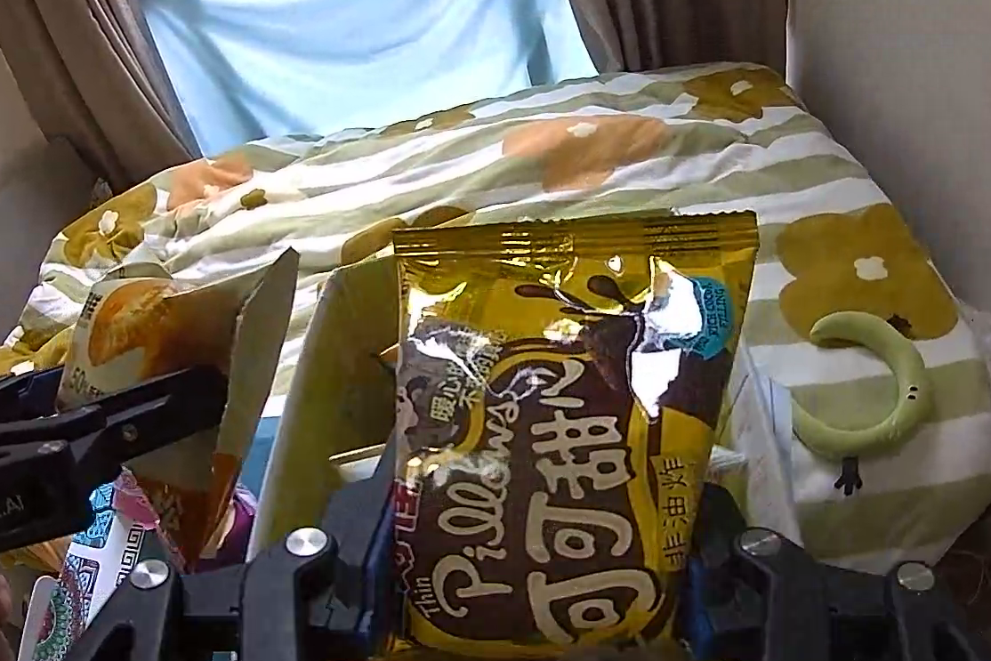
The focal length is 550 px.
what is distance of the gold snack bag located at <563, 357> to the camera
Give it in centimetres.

Measured from the camera, the gold snack bag located at <563, 357> is 8.7 cm away.

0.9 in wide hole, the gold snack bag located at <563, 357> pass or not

nope

